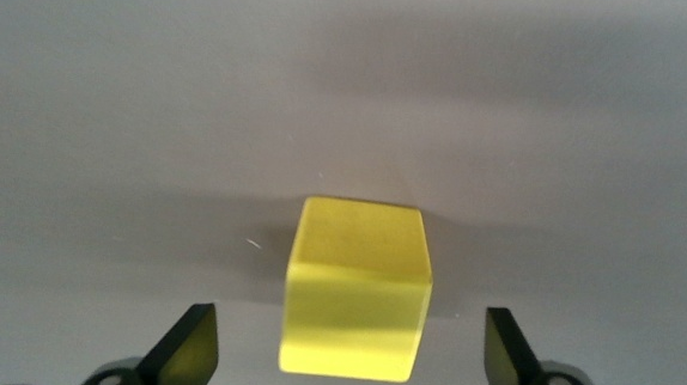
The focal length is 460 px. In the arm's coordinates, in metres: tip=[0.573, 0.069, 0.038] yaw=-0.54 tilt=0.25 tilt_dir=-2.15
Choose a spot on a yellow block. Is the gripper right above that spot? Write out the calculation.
Yellow block: pixel (356, 288)
Where the gripper would land: (355, 319)
Error right in the image ≈ 0.001 m
Error up in the image ≈ 0.016 m
Image right, in the arm's axes = (cos(yaw), sin(yaw)) = (cos(-0.54), sin(-0.54)) = (0.858, -0.514)
Image up, in the arm's axes = (-sin(yaw), cos(yaw)) = (0.514, 0.858)
Move = error right · image right + error up · image up = 0.001 · (0.858, -0.514) + 0.016 · (0.514, 0.858) = (0.009, 0.013) m
Goal = tip + move = (0.573, 0.069) + (0.009, 0.013) = (0.582, 0.082) m
Length of the move = √(0.009² + 0.013²) = 0.016 m
Lined up (within 0.02 m)? 0.016 < 0.02, so yes
